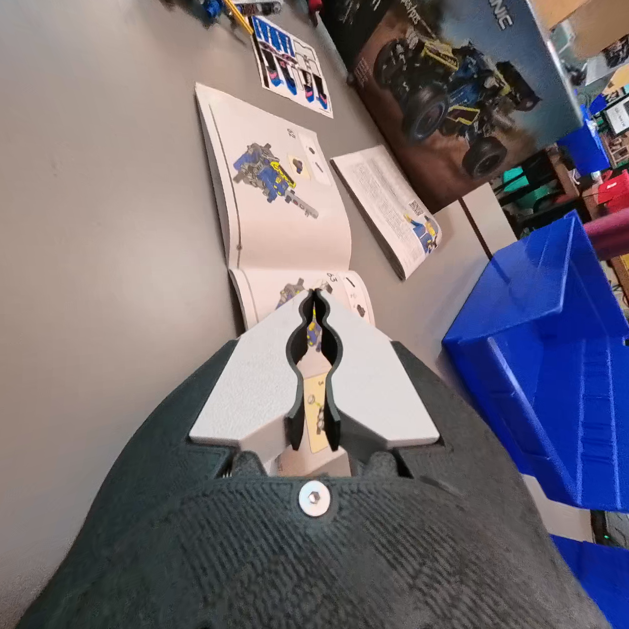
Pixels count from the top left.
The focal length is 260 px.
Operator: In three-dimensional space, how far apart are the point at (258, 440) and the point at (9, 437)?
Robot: approximately 107 mm
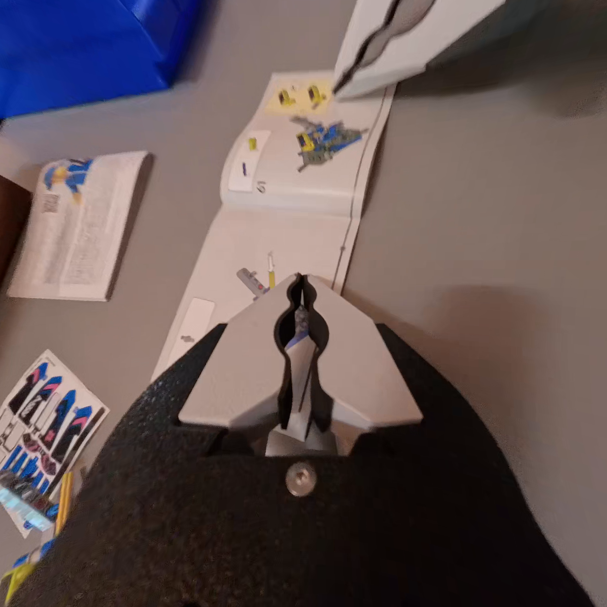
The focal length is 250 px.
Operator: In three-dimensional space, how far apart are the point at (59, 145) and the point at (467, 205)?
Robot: approximately 380 mm
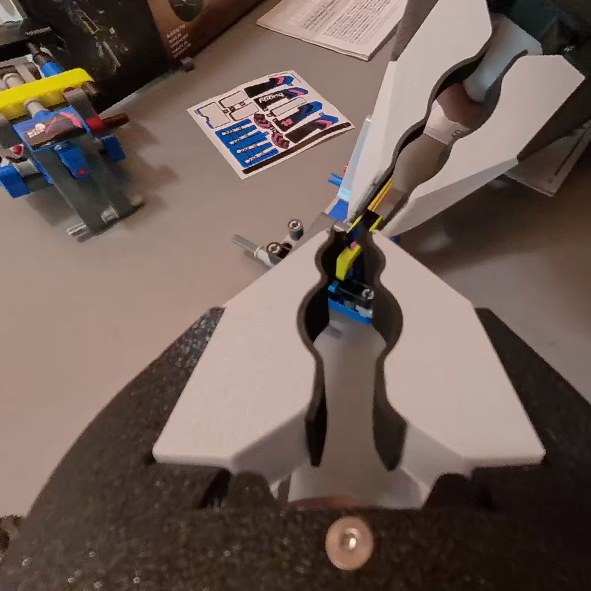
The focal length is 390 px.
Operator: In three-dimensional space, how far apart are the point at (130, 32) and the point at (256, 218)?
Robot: approximately 150 mm
